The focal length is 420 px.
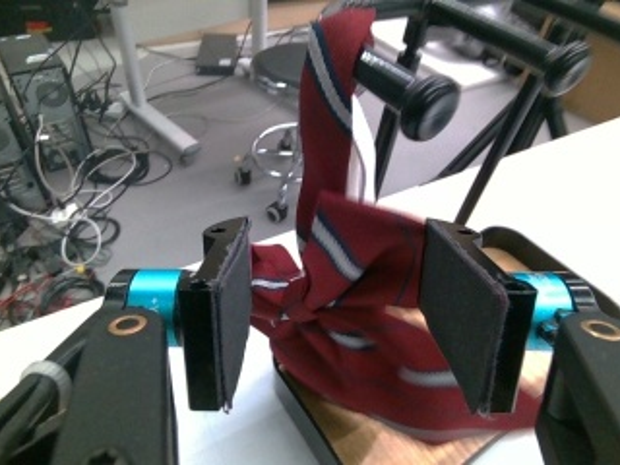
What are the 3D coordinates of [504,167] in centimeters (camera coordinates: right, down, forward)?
(19.8, -6.6, 43.3)

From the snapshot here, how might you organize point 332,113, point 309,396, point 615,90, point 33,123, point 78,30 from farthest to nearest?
point 78,30 → point 615,90 → point 33,123 → point 309,396 → point 332,113

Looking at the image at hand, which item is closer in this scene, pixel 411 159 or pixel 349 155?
pixel 349 155

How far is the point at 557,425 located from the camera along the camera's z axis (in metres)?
0.067

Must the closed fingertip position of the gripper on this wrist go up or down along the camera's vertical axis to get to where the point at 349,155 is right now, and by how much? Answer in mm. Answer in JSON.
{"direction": "up", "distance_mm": 28}

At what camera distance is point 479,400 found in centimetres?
7.7

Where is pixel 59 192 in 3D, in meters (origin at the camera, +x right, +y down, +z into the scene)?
(-0.775, -0.123, 1.267)

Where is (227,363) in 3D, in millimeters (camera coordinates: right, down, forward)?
(-16, 26, 81)

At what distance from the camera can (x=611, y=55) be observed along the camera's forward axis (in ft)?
5.670

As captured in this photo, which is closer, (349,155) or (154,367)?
(154,367)

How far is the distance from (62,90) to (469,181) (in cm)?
127.5

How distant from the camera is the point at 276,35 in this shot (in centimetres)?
244.8

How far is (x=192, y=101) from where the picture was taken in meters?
1.781

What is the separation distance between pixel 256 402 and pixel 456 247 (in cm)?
17.5

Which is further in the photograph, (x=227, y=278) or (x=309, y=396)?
(x=309, y=396)

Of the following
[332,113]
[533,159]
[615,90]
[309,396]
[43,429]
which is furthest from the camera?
[615,90]

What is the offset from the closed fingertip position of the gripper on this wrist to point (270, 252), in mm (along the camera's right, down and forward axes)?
(-22, 1, 60)

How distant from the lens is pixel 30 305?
3.243 feet

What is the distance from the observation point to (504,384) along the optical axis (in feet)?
0.246

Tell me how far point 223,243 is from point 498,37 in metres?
0.091

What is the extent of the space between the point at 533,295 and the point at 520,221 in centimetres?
32.0

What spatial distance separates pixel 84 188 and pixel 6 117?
31.7cm

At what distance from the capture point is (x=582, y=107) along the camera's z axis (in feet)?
6.230

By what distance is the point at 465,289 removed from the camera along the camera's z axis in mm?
82

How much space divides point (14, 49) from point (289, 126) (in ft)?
2.887

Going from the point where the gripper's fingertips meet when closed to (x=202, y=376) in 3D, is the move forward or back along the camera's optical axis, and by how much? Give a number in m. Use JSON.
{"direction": "back", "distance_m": 0.036}

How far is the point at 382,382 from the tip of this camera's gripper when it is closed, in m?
0.074
